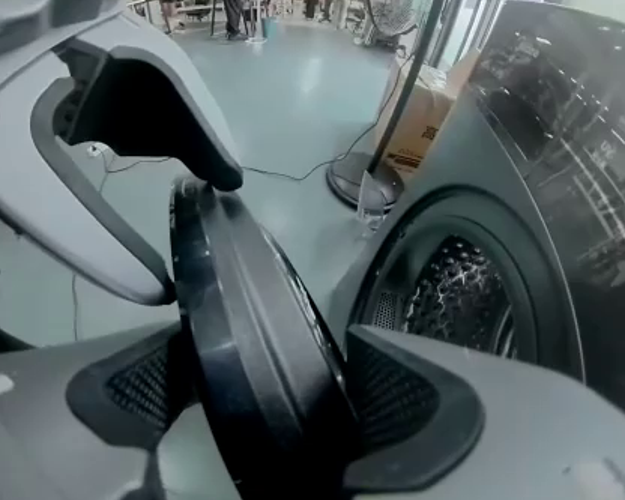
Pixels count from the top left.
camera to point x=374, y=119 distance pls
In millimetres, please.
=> Roughly 1476 millimetres.
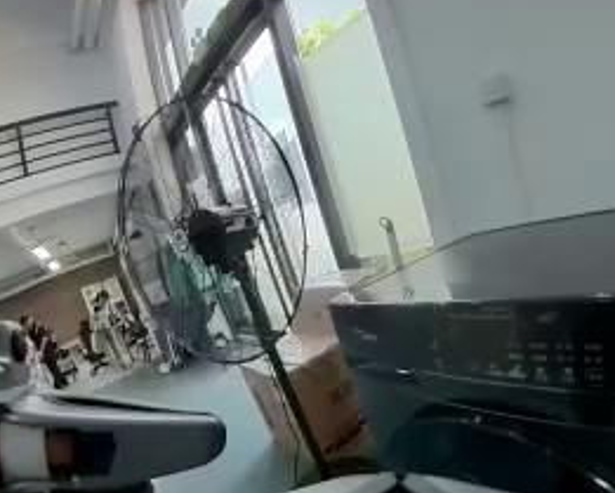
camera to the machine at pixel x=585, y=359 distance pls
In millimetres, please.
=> Roughly 232 millimetres.
